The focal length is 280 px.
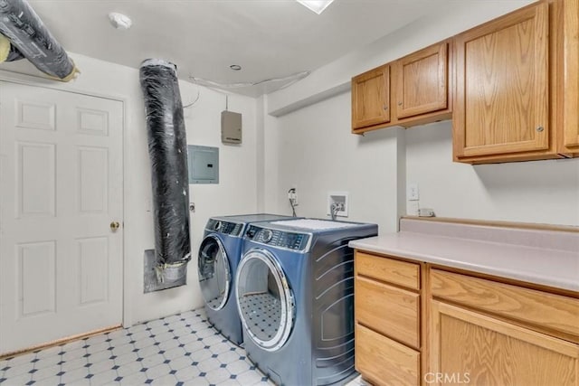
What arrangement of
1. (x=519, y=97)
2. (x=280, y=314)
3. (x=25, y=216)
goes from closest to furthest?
(x=519, y=97), (x=280, y=314), (x=25, y=216)

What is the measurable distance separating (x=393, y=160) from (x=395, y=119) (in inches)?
12.6

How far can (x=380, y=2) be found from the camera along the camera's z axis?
1.68 m

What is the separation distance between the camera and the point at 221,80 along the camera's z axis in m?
2.80

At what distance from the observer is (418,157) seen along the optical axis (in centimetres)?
206

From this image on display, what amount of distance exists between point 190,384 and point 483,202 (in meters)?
2.11

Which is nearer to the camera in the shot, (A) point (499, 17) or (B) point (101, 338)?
(A) point (499, 17)

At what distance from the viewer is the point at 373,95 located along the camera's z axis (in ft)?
6.59

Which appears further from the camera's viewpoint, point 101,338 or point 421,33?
point 101,338

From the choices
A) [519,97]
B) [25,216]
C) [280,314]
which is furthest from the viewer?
[25,216]

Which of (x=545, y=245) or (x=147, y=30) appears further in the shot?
(x=147, y=30)

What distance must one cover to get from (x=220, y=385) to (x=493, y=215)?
1.94 metres

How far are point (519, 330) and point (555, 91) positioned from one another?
1.03 meters

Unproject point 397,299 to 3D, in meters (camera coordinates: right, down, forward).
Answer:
(0.56, 0.55, 1.46)

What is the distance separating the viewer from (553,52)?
4.12ft

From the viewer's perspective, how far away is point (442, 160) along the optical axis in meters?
1.92

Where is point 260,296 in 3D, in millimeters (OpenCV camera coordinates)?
(-196, 693, 1883)

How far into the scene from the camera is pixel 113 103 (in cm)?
243

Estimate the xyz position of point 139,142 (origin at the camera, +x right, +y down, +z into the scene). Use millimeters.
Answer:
(-1336, -452, 2523)

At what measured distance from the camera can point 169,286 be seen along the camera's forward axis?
8.79 feet

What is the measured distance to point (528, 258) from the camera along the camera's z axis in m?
1.26

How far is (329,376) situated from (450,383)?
66 cm

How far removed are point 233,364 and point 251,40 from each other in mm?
2301
